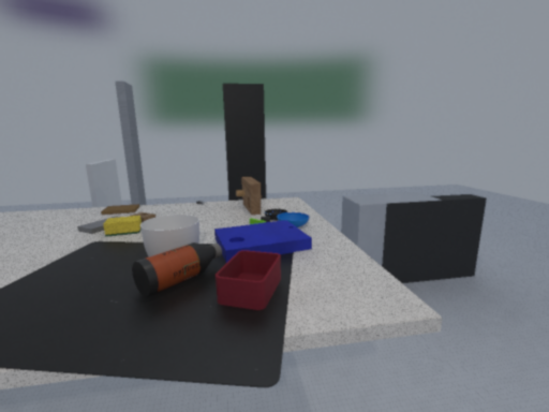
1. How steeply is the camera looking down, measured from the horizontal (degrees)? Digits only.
14
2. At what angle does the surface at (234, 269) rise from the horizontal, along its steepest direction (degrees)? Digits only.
89
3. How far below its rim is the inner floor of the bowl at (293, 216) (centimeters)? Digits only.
2.2
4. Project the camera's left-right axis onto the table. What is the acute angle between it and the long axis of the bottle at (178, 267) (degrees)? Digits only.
50
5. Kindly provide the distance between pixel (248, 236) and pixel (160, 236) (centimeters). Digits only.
19.8
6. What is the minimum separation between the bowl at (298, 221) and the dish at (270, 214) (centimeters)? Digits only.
1.3
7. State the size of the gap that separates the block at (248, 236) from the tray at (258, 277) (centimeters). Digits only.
6.0
